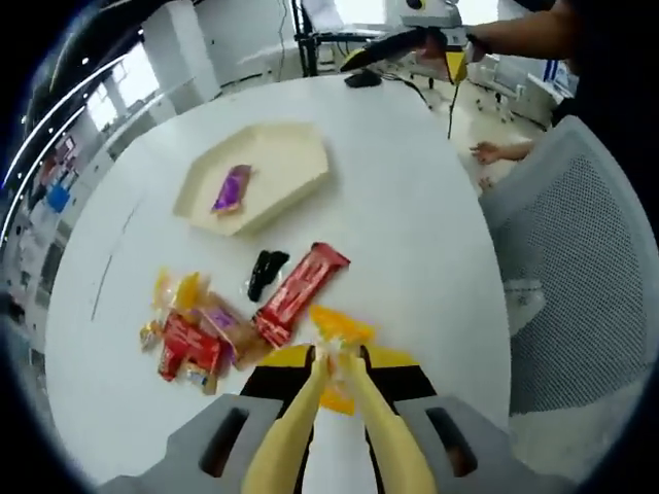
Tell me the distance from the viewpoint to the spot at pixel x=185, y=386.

14.0 cm

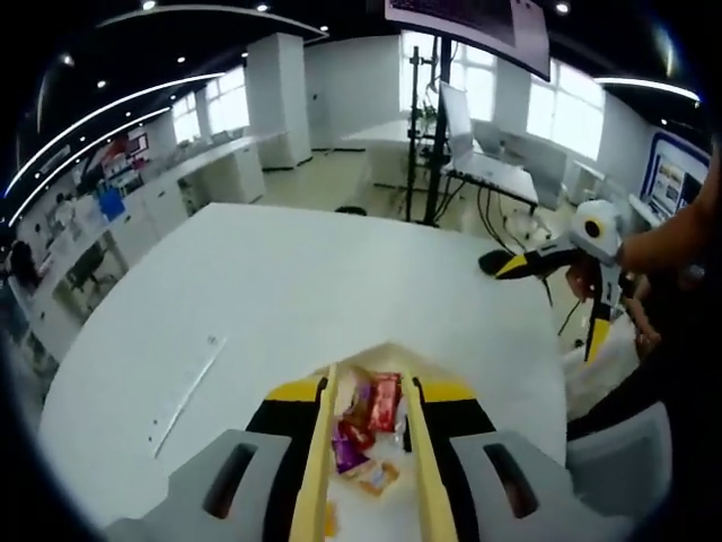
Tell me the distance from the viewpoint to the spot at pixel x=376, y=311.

40.6 cm

